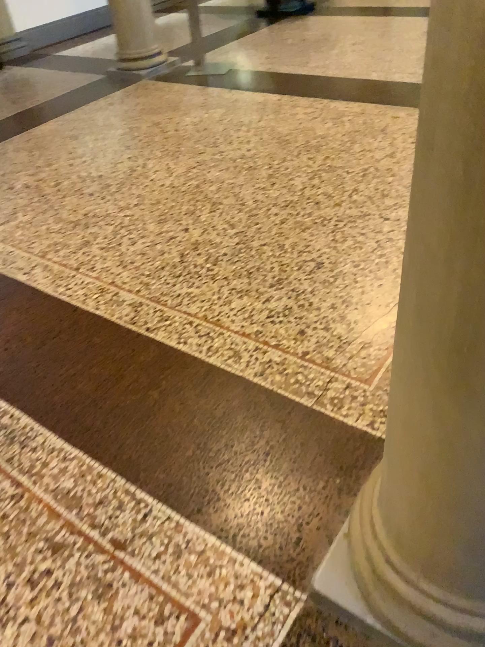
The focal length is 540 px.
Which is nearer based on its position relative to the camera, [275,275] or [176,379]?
[176,379]

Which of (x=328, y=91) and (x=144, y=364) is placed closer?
(x=144, y=364)

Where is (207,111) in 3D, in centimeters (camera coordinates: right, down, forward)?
(-28, -166, 433)

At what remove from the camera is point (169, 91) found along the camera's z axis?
16.3ft

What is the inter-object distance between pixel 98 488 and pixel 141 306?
2.96 feet

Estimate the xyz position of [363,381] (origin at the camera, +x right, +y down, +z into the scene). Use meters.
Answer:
(0.42, 0.22, 1.84)

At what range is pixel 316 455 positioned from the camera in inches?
63.9

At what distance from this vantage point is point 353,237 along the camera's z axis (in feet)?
8.44

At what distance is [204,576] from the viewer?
137cm

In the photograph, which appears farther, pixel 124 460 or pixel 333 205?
pixel 333 205

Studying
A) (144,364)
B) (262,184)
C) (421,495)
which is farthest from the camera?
(262,184)

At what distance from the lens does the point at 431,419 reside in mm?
825

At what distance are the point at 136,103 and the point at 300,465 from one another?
158 inches

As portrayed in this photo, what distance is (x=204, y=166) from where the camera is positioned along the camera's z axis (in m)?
3.41

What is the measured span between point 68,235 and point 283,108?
2136mm

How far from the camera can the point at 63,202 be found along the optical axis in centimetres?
325

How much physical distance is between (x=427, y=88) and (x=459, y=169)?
12 cm

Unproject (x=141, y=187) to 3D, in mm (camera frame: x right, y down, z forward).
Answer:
(-611, -792, 3273)

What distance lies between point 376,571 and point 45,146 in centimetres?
385

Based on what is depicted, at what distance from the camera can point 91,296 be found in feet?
7.99

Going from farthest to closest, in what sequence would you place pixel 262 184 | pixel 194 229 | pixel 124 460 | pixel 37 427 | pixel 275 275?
pixel 262 184, pixel 194 229, pixel 275 275, pixel 37 427, pixel 124 460

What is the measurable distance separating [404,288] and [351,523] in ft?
2.40

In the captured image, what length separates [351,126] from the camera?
12.1 feet
